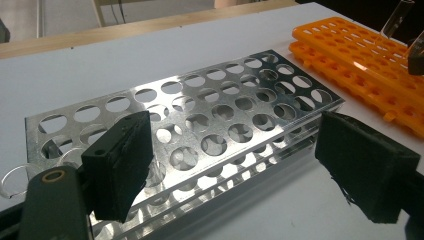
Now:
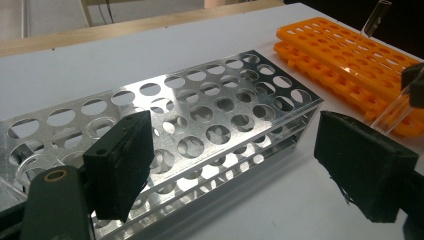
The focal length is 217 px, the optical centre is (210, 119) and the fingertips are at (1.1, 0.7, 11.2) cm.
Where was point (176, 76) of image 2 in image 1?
[196, 75]
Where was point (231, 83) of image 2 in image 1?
[248, 82]
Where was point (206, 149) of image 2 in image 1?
[229, 147]
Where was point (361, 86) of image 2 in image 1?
[380, 87]
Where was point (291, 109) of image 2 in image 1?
[311, 109]
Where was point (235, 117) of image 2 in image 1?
[256, 116]
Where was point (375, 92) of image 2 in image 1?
[395, 93]
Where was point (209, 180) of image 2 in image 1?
[226, 180]
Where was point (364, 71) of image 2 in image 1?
[384, 72]
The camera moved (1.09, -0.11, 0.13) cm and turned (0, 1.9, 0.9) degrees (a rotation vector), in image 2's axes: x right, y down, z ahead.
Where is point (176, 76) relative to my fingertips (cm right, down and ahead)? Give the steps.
Same point in image 1: (196, 75)
Lens distortion: small
Corrected for the turn = (196, 75) rotated by (0, -1.9, -0.9) degrees = (188, 75)
Disparity in x = 188 - 176 = 12 px
Pixels from centre = 188 - 210 = -22 px
Depth = (focal length × move right - pixels from centre × move ahead) / disparity = (217 × 1.09 - (-22) × 0.13) / 12 = (236.53 - (-2.86)) / 12 = 239.39 / 12 = 19.9 cm
Right of the camera = (x - centre x) × depth / focal length = (176 - 210) × 19.9 / 217 = -3.1 cm
Down from the camera = (y - centre y) × depth / focal length = (76 - 119) × 19.9 / 217 = -3.9 cm
From the fingertips = (right, down, depth) - fingertips = (-3.1, -3.9, 19.9) - (1.1, 0.7, 11.2) = (-4.2, -4.6, 8.7) cm
Between the fingers? no
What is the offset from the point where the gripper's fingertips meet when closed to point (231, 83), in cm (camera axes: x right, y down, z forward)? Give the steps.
Same point in image 1: (248, 82)
Lens distortion: small
Corrected for the turn = (248, 82) rotated by (0, -1.9, -0.9) degrees = (240, 82)
Disparity in x = 240 - 231 = 9 px, too small to triangulate
Estimated depth ≈ 20.5 cm
Right of the camera = (x - centre x) × depth / focal length = (231 - 210) × 20.5 / 217 = 2.0 cm
Down from the camera = (y - centre y) × depth / focal length = (83 - 119) × 20.5 / 217 = -3.4 cm
From the fingertips = (right, down, depth) - fingertips = (2.0, -3.4, 20.5) - (1.1, 0.7, 11.2) = (0.9, -4.1, 9.3) cm
Between the fingers? no
